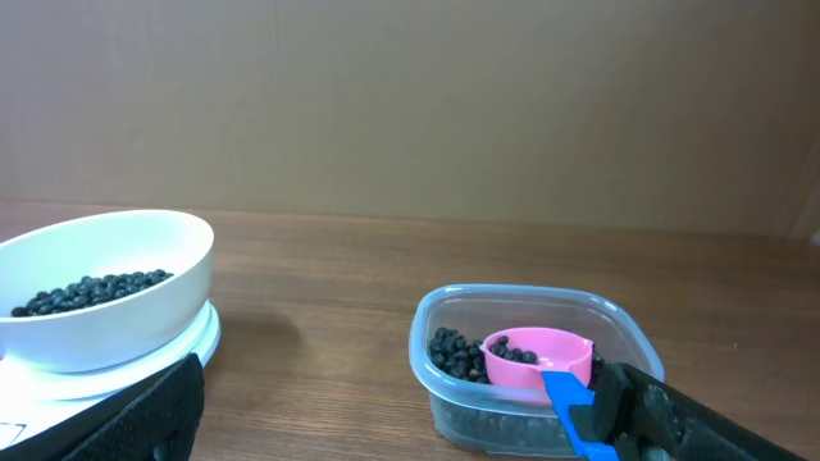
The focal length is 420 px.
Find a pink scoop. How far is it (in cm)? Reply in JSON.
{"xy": [561, 350], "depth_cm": 31.2}
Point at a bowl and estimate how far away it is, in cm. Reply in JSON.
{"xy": [83, 339], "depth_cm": 26.1}
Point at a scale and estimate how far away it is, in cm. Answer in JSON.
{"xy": [44, 397], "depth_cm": 27.9}
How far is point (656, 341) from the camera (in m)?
0.393
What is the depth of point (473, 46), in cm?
53.5
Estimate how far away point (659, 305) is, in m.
0.446
